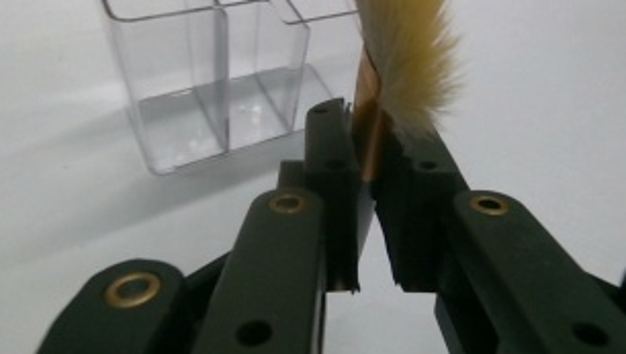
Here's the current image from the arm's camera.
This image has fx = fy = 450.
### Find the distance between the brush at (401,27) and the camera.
85 millimeters

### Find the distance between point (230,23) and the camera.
187 millimeters

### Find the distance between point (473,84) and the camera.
335 millimeters

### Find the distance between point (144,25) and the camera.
170 millimeters

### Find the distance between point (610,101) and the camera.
347 millimeters

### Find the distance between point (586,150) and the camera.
311 millimeters

